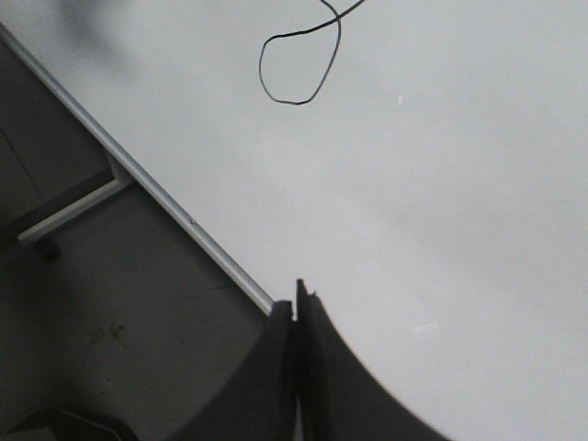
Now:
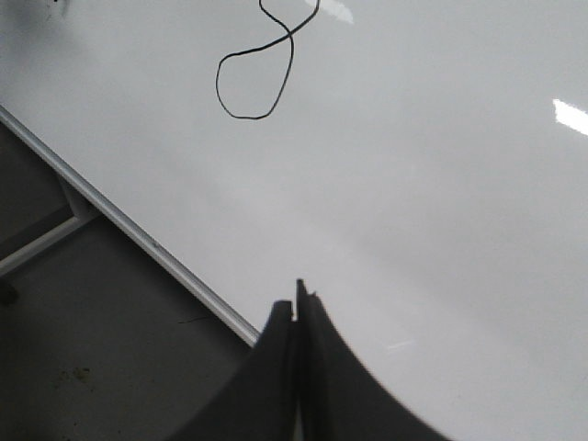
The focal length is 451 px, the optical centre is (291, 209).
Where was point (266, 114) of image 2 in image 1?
[309, 99]
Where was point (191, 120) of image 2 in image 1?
[232, 101]
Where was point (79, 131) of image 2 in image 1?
[123, 104]
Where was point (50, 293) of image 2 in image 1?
[90, 252]
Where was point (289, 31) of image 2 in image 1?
[338, 15]
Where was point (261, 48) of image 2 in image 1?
[307, 31]
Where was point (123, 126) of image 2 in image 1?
[166, 102]
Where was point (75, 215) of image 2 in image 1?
[116, 178]
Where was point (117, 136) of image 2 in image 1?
[159, 111]
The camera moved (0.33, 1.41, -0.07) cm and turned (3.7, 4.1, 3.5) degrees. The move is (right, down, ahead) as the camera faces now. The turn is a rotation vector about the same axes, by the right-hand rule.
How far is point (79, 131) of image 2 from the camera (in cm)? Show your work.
Match in image 1: (123, 104)
Lens distortion: small
With the camera's turn undone = (123, 104) rotated by (-3.7, -4.1, -3.5) degrees = (82, 143)
Disparity in y = 143 - 131 = 12 px
Pixels from centre = 143 - 209 = -66 px
Depth = (focal length × move down - pixels from centre × move ahead) / disparity = (451 × 1.41 - (-66) × (-0.07)) / 12 = (635.91 - 4.62) / 12 = 631.29 / 12 = 52.6 cm
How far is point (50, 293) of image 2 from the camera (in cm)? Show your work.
Match in image 1: (90, 252)
Lens distortion: small
With the camera's turn undone = (90, 252) rotated by (-3.7, -4.1, -3.5) degrees = (52, 297)
Disparity in y = 297 - 293 = 4 px, too small to triangulate
Estimated depth ≈ 118.9 cm
